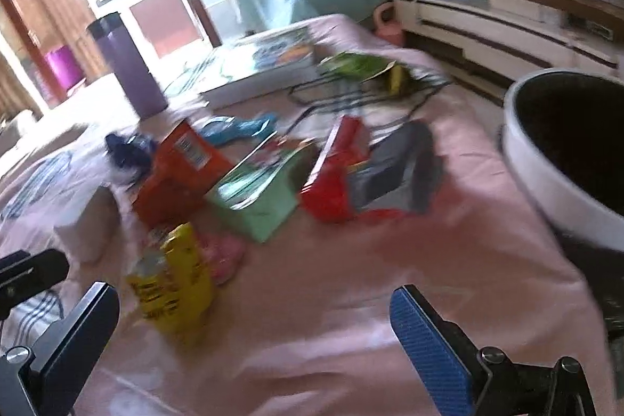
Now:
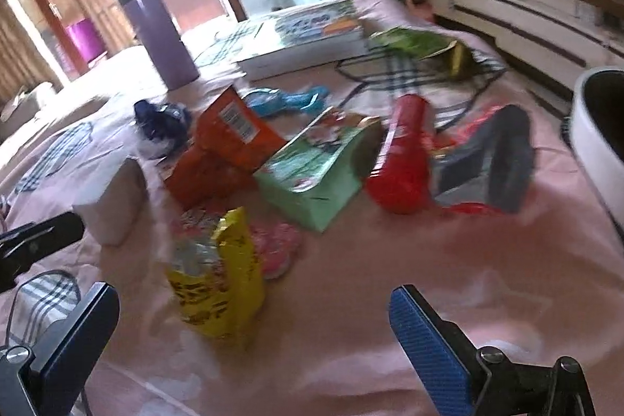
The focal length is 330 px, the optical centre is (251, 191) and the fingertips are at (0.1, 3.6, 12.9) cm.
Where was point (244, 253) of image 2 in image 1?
[190, 260]
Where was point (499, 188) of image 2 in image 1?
[422, 194]
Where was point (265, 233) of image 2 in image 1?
[215, 246]
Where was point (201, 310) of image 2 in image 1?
[155, 308]
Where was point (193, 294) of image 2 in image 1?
[148, 293]
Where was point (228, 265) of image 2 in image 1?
[175, 269]
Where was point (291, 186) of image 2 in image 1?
[233, 204]
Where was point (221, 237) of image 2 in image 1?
[169, 246]
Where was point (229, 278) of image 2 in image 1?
[177, 280]
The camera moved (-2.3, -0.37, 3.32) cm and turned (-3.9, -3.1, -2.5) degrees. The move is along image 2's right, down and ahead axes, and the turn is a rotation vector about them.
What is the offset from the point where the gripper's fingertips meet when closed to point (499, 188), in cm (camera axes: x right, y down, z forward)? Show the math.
In image 1: (422, 194)
Lens distortion: too large to triangulate
Depth by eye ≈ 11.9 cm
Right of the camera ≈ 11.3 cm
Down from the camera ≈ -0.2 cm
Offset = (right, down, depth) - fingertips = (11.3, -0.2, 11.9) - (0.1, 3.6, 12.9) = (11.2, -3.8, -1.0) cm
Would the fingertips close on that exact spot? no
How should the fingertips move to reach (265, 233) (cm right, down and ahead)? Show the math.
In image 1: (215, 246)
Lens distortion: small
Without the rotation = (215, 246) rotated by (3.9, 3.1, 2.5) degrees = (231, 222)
Parallax in x = 231 - 265 = -34 px
Pixels from centre = 231 - 251 = -20 px
Depth = (focal length × move right - pixels from centre × move ahead) / parallax = (330 × (-2.3) - (-20) × 3.32) / (-34) = (-759 - (-66.4)) / (-34) = -692.6 / (-34) = 20.4 cm
Right of the camera = (x - centre x) × depth / focal length = (265 - 251) × 20.4 / 330 = 0.9 cm
Down from the camera = (y - centre y) × depth / focal length = (233 - 191) × 20.4 / 330 = 2.6 cm
Offset = (right, down, depth) - fingertips = (0.9, 2.6, 20.4) - (0.1, 3.6, 12.9) = (0.8, -1.0, 7.5) cm
Would the fingertips close on that exact spot? no
